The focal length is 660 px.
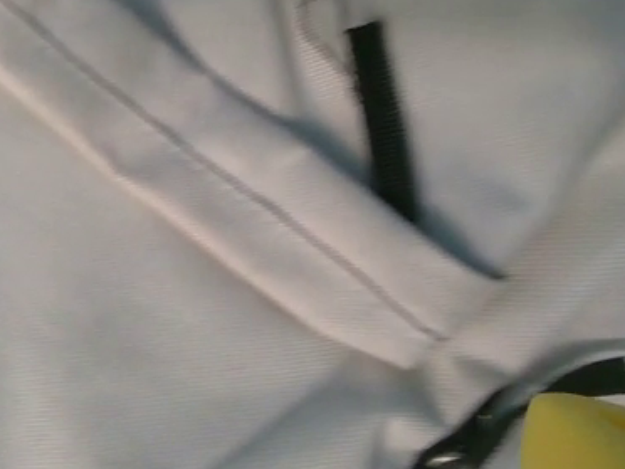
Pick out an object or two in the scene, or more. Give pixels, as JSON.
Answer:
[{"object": "thin dark strap", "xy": [385, 118]}, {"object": "small metal buckle", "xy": [457, 459]}]

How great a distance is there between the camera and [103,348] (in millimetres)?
180

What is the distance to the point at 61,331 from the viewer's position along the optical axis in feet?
0.589

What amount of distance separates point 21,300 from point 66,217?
27 millimetres

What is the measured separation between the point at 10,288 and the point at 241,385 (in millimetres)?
70

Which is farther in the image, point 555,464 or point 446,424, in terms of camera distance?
point 446,424

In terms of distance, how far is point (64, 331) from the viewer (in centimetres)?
18.0

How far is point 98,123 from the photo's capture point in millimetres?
167

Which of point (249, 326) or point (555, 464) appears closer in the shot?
point (555, 464)

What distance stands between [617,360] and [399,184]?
0.066 m

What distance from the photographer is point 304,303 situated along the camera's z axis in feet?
0.560

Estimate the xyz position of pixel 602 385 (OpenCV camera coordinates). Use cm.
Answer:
(6.8, 3.5, 16.8)

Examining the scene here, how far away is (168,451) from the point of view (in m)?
0.179

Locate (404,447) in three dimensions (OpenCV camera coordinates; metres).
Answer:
(0.023, 0.054, 0.177)

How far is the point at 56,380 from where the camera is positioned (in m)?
0.180

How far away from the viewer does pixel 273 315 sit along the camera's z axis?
6.99 inches

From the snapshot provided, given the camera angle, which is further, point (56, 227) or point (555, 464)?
point (56, 227)

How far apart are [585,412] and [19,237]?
0.485 ft
